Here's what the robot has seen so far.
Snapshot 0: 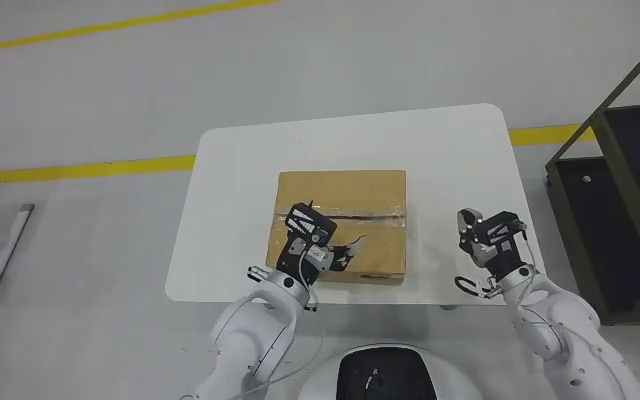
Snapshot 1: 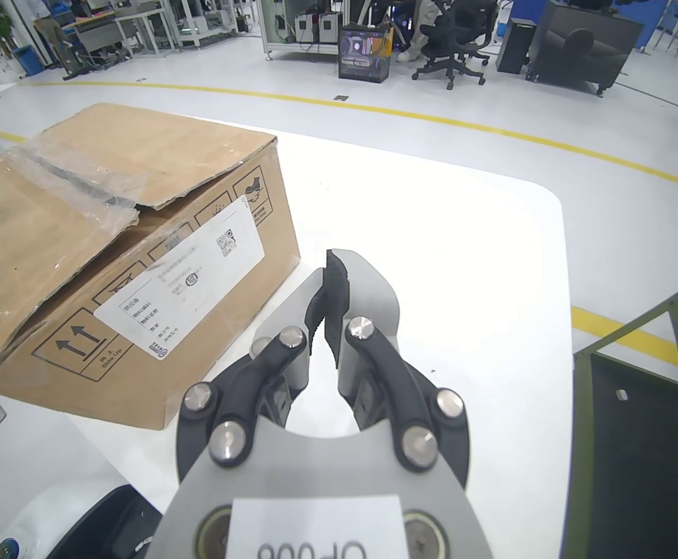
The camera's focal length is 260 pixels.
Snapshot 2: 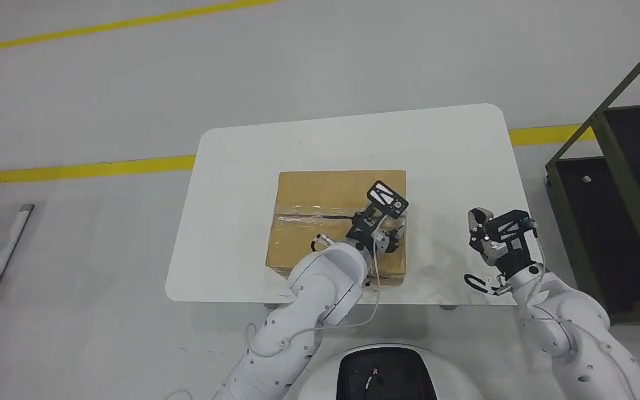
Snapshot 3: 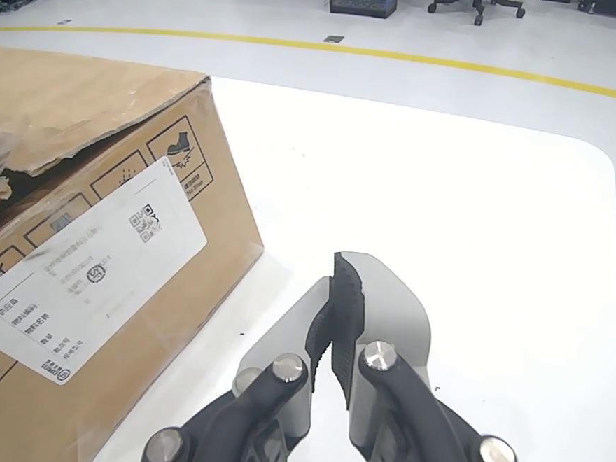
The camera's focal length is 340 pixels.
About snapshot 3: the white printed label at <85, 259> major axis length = 128 millimetres
